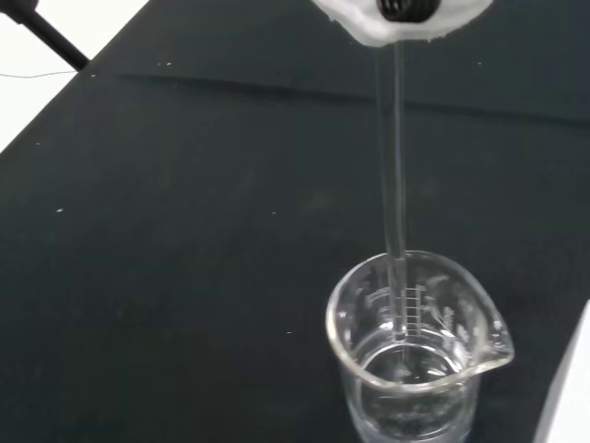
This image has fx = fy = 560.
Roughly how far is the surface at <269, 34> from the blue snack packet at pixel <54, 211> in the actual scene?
This image doesn't seem to have a blue snack packet in it.
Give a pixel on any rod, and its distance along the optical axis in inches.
<397, 185>, 16.5 inches
